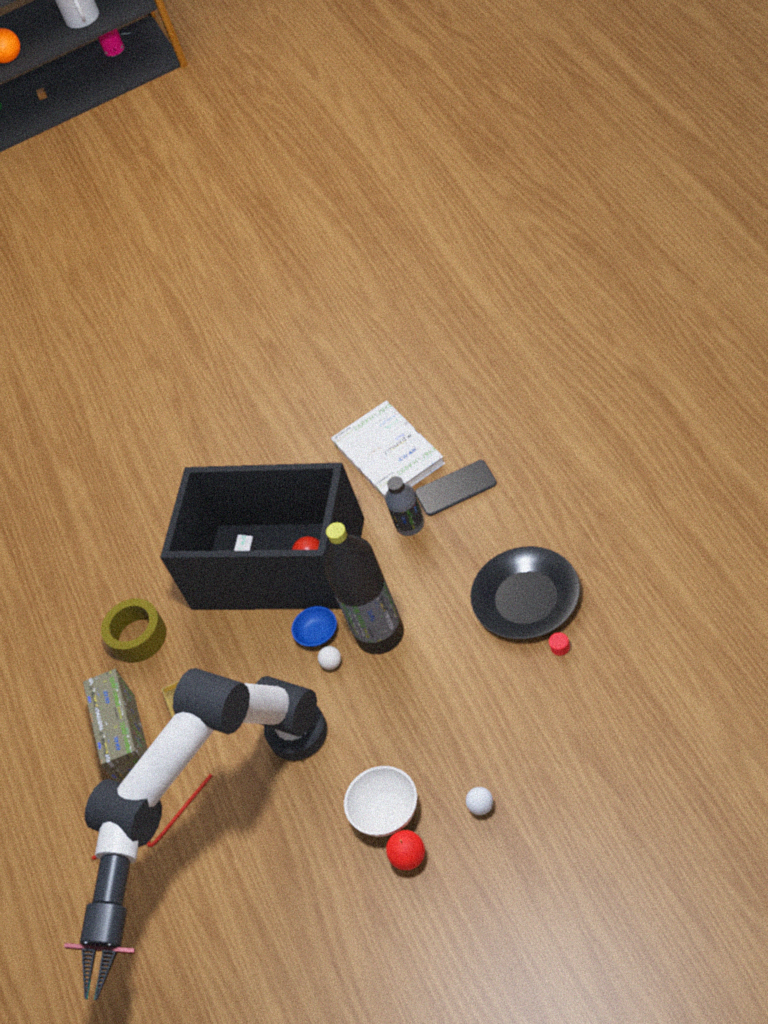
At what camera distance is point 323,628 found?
262.1 cm

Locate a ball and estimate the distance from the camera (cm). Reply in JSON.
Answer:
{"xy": [479, 801], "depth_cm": 231.4}

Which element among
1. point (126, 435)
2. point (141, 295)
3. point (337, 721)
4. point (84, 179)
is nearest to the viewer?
point (337, 721)

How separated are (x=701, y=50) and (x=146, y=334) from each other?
1.396 m

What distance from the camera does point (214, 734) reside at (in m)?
2.546

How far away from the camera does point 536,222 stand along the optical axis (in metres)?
3.119

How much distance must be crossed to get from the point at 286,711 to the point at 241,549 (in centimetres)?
40.4

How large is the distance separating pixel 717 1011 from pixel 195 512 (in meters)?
1.244

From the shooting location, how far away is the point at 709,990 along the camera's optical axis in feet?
6.904

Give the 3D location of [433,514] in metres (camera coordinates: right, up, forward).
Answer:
(0.091, -0.005, 2.716)

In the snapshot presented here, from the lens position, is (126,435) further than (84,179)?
No

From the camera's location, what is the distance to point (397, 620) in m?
2.541

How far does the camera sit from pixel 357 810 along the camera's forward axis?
2381 millimetres

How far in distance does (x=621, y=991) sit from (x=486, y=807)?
0.346 m

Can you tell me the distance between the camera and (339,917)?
2.296 meters

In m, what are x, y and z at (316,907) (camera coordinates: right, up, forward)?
(-0.105, -0.618, 2.314)

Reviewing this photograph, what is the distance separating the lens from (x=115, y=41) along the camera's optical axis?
3.796 metres

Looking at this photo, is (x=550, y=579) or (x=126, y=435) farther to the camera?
(x=126, y=435)

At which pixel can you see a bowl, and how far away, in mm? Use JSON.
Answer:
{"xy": [314, 626], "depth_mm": 2628}
